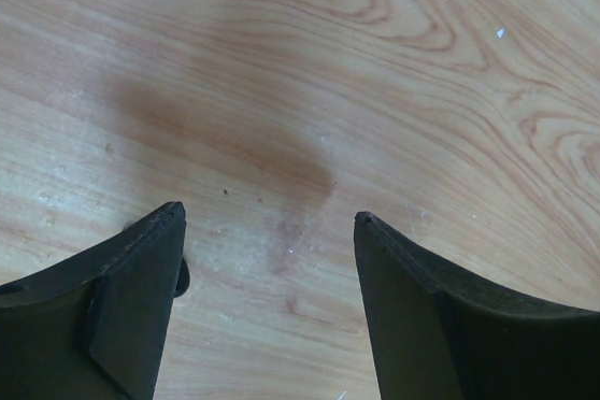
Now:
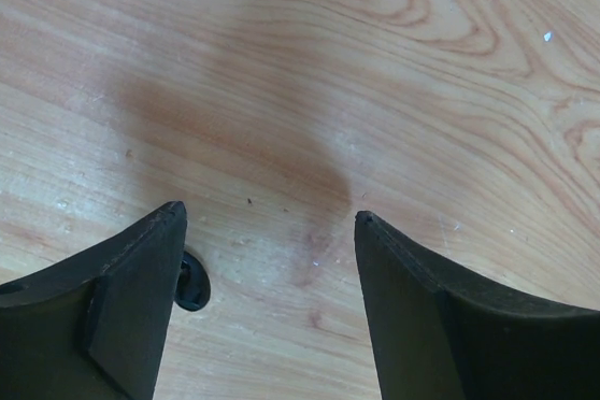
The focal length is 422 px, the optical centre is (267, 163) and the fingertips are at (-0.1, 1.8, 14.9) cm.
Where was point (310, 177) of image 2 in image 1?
[282, 168]
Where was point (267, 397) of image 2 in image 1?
[247, 382]
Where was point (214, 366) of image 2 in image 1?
[195, 353]
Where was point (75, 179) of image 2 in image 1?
[56, 172]
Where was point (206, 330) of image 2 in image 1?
[187, 318]
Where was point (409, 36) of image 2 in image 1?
[372, 33]
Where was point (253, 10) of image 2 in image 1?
[225, 9]
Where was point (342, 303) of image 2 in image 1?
[316, 289]
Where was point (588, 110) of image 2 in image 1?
[540, 101]
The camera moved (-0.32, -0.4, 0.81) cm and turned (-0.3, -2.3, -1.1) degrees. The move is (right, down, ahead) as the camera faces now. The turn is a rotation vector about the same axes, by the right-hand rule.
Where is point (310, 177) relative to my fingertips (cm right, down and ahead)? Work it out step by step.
Same point in image 1: (282, 168)
Lens distortion: small
Corrected for the turn = (282, 168) rotated by (0.3, 2.3, 1.1) degrees = (299, 166)
Disparity in x = 299 - 310 = -11 px
Pixels from centre = 299 - 267 = 32 px
Depth = (focal length × move right - pixels from centre × move ahead) / disparity = (422 × (-0.32) - 32 × 0.81) / (-11) = (-135.04 - 25.92) / (-11) = -160.96 / (-11) = 14.6 cm
Right of the camera = (x - centre x) × depth / focal length = (310 - 267) × 14.6 / 422 = 1.5 cm
Down from the camera = (y - centre y) × depth / focal length = (177 - 163) × 14.6 / 422 = 0.5 cm
Offset = (right, down, depth) - fingertips = (1.5, 0.5, 14.6) - (-0.1, 1.8, 14.9) = (1.6, -1.3, -0.3) cm
Between the fingers? maybe
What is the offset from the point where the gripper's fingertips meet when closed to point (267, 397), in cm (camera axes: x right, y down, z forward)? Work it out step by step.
Same point in image 1: (247, 382)
Lens distortion: small
Corrected for the turn = (247, 382) rotated by (0.3, 2.3, 1.1) degrees = (260, 379)
Disparity in y = 379 - 397 = -18 px
Pixels from centre = 379 - 163 = 216 px
Depth = (focal length × move down - pixels from centre × move ahead) / disparity = (422 × (-0.4) - 216 × 0.81) / (-18) = (-168.8 - 174.96) / (-18) = -343.76 / (-18) = 19.1 cm
Right of the camera = (x - centre x) × depth / focal length = (267 - 267) × 19.1 / 422 = 0.0 cm
Down from the camera = (y - centre y) × depth / focal length = (397 - 163) × 19.1 / 422 = 10.6 cm
Offset = (right, down, depth) - fingertips = (0.0, 10.6, 19.1) - (-0.1, 1.8, 14.9) = (0.1, 8.8, 4.2) cm
Between the fingers? no
